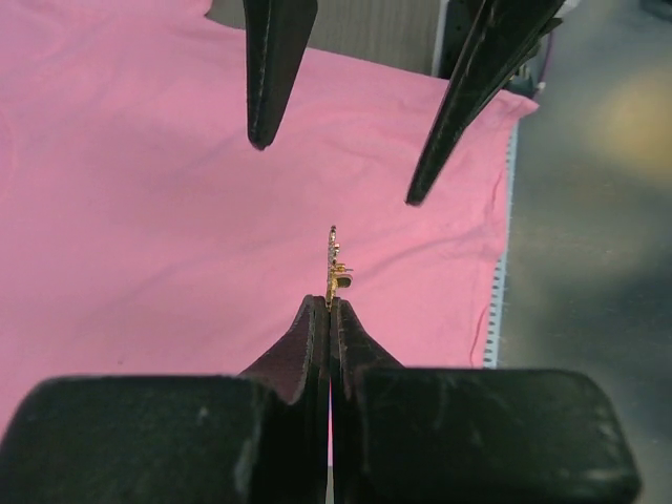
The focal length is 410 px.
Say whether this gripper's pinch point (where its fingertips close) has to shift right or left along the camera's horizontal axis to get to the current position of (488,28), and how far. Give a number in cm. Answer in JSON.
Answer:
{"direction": "right", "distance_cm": 4.3}

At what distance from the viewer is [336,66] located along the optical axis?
48.3 cm

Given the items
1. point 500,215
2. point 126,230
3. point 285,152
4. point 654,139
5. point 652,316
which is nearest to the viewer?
point 126,230

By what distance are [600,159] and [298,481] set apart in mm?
641

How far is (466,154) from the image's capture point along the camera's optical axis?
506 millimetres

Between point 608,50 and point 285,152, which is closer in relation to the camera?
point 285,152

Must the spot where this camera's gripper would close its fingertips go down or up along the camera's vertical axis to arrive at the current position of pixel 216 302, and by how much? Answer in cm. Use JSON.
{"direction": "down", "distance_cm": 3.2}

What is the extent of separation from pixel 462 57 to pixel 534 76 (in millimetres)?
532

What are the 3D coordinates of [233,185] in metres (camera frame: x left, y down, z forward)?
(0.110, -0.074, 0.441)

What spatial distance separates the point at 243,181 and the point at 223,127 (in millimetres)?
63

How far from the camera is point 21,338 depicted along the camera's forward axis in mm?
377

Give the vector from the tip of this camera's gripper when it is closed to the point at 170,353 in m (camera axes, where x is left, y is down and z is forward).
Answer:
(0.161, 0.080, 0.256)

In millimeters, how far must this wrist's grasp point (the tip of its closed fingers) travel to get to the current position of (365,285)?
312

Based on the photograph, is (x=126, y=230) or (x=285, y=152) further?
(x=285, y=152)

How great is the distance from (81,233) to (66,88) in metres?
0.151

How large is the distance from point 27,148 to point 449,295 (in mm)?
466

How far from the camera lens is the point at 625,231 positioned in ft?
1.820

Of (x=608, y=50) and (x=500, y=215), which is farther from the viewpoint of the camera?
(x=608, y=50)

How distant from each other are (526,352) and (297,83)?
418 mm

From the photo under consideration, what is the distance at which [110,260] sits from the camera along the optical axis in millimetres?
404

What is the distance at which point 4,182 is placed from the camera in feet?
1.281

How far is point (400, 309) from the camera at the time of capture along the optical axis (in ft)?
1.523

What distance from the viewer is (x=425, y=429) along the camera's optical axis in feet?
0.103

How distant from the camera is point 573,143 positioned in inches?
21.84

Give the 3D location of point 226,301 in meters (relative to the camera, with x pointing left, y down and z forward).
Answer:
(0.114, 0.049, 0.423)

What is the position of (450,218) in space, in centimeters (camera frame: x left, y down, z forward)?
(-13.6, -4.2, 49.1)

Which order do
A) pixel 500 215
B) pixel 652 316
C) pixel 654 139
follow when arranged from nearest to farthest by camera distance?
pixel 500 215
pixel 652 316
pixel 654 139
